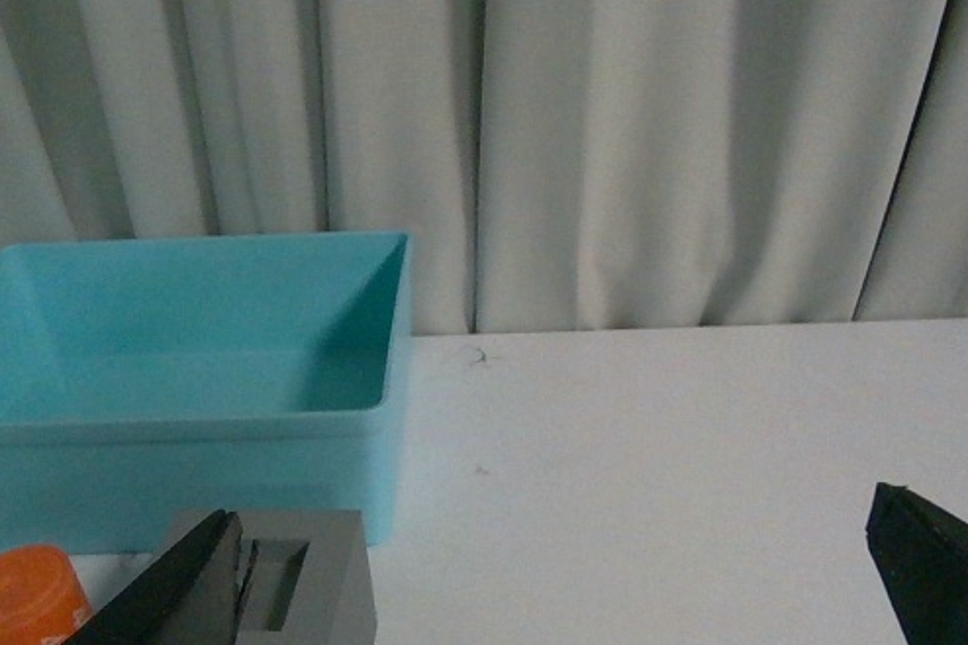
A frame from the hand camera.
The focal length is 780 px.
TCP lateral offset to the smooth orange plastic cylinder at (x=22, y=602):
190 mm left.
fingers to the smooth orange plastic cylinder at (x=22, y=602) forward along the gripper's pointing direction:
147 mm.
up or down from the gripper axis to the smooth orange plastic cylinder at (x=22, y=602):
Down.
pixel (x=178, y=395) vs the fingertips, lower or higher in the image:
Higher.
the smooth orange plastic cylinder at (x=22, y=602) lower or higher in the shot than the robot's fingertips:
Lower.
